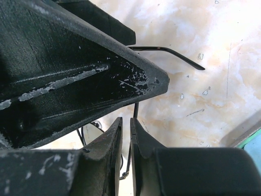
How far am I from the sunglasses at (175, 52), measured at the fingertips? 0.097 meters
